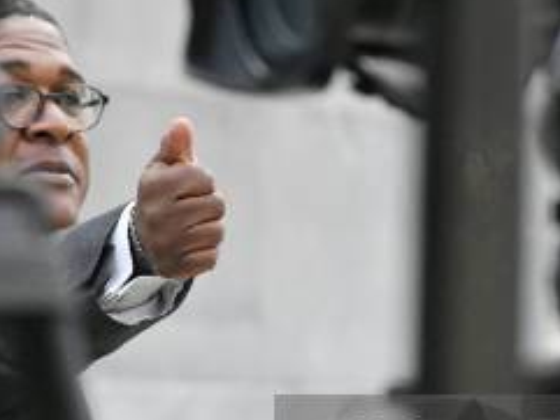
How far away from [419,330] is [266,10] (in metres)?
1.02

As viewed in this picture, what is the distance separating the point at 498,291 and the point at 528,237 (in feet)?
0.23

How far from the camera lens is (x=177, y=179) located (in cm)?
869

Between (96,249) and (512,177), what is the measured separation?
4487 mm

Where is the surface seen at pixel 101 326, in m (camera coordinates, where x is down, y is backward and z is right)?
(0.15, -9.19, -0.24)

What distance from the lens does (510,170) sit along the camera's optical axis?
4.65 metres

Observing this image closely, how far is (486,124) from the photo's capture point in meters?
4.66

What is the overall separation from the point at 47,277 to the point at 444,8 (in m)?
0.56

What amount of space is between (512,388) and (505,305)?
7 cm

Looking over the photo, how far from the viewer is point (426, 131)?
4727 millimetres

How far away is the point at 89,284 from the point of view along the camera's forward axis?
9.12 m

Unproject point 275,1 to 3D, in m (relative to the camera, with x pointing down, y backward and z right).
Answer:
(-0.17, -5.63, 0.00)

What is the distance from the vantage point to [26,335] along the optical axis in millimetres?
5231

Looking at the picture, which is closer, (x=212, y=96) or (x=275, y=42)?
(x=275, y=42)

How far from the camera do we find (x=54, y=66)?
30.9 feet

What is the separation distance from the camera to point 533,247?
4747mm

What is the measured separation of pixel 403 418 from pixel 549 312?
7.49 feet

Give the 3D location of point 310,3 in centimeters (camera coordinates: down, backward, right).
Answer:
(-16, -535, 2)

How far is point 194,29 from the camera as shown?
19.2 feet
